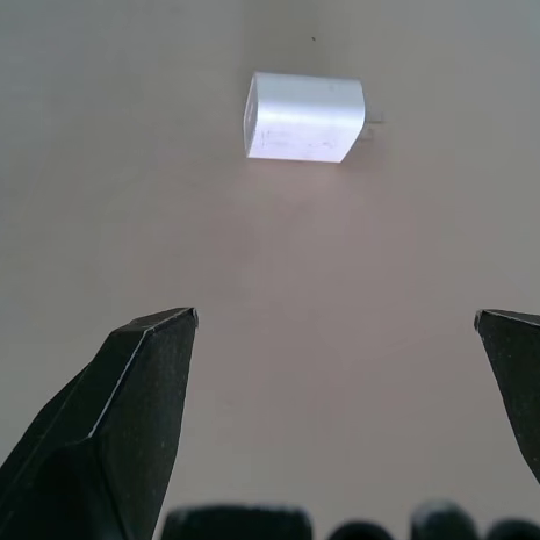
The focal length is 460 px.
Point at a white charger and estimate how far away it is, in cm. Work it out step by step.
Pixel: (303, 119)
Endpoints: (244, 114), (365, 121)
Apparent span = sqrt((365 - 244)^2 + (121 - 114)^2) = 121 px
True span ≈ 5.5 cm
Distance = focal length * true span / apparent span = 460 * 5.5 / 121 = 20.9 cm
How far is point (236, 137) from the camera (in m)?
0.22
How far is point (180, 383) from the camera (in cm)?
9.2
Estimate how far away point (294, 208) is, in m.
0.22
